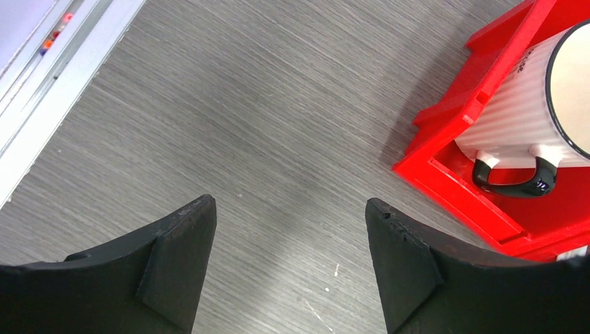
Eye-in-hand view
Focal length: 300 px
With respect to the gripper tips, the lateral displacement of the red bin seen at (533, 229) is 174 millimeters to the right.
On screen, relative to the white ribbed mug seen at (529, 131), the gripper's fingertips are lower.
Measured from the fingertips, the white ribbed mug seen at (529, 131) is 153 millimeters away.
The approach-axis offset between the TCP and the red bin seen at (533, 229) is 22 millimeters.
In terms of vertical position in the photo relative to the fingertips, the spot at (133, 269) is further down.
